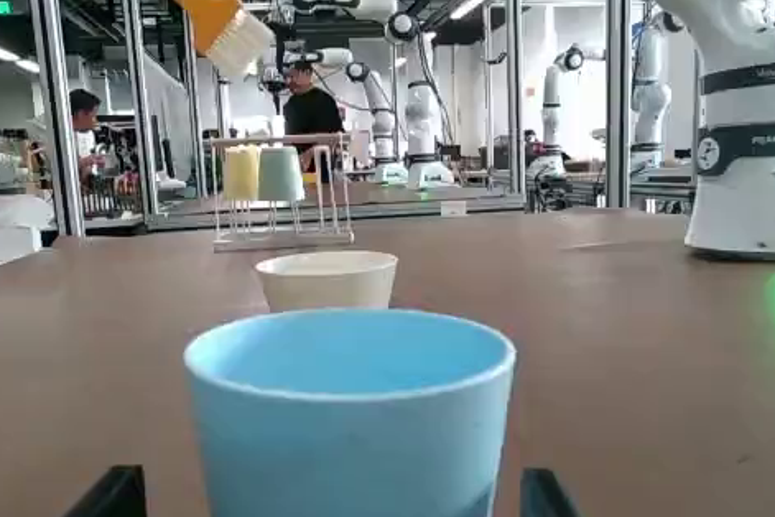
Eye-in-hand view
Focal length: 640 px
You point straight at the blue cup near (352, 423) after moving 0.5 cm right and 2.7 cm up.
